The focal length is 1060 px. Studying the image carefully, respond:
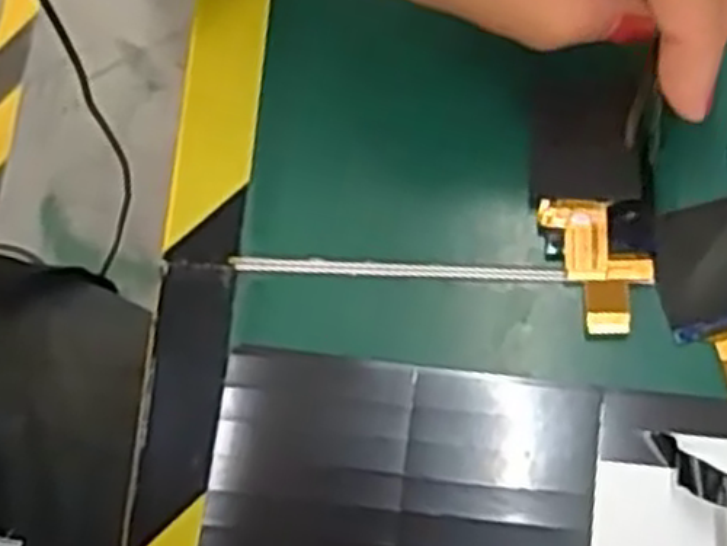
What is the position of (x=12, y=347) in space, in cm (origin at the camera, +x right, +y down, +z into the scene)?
(-14.6, 3.0, 47.0)

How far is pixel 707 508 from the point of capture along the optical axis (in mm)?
242

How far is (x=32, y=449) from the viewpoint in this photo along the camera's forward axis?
17.71 inches

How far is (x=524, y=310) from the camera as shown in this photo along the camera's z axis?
25.9cm

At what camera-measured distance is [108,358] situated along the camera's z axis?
499mm

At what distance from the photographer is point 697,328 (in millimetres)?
251

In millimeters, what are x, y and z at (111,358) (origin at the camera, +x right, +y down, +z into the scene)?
(-112, 38, 499)

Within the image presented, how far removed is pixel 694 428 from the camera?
0.808 ft

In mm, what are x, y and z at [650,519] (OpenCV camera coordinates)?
(68, 57, 243)

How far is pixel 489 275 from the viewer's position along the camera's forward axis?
0.263 m

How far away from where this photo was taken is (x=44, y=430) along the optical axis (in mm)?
461

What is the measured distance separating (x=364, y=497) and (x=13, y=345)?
26.7 centimetres

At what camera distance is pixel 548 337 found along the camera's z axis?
257 mm
